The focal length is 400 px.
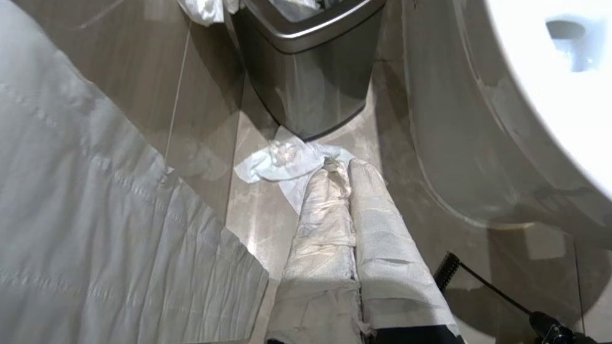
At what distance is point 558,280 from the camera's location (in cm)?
68.9

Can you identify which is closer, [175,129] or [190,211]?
[190,211]

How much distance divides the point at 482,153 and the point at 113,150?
1.703 ft

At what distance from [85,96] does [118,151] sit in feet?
0.11

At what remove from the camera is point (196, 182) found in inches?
22.66

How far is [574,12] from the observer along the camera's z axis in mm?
537

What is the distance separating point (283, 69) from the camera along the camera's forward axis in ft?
1.82

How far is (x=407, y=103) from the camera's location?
82.0 centimetres

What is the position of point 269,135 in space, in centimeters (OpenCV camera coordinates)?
(-7.1, -6.9, 78.6)

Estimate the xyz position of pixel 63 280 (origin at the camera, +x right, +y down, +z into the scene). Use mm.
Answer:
(-93, 42, 151)

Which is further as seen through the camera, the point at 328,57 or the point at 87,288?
the point at 328,57

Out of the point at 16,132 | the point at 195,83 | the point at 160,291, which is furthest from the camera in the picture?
the point at 195,83

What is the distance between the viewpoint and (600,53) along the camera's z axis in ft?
1.72

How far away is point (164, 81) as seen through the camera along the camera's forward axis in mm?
468

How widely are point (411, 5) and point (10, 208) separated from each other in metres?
0.79

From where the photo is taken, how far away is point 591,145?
29.3cm

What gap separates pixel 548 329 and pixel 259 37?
531 mm

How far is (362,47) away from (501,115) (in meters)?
0.27

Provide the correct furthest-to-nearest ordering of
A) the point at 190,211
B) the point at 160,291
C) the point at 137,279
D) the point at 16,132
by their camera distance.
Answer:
the point at 190,211, the point at 160,291, the point at 137,279, the point at 16,132

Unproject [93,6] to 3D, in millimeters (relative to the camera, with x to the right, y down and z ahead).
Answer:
(-174, -135, 336)

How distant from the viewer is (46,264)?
0.14m

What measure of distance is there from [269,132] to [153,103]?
356 mm

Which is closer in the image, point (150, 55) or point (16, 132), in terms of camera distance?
point (16, 132)
